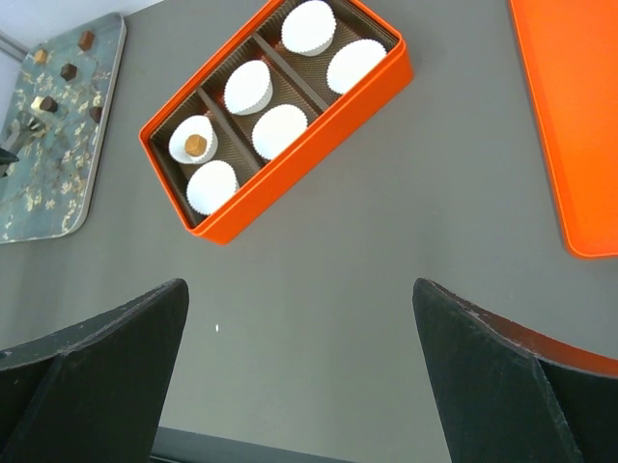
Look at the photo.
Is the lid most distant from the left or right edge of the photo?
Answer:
left
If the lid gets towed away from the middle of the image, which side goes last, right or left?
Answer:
left
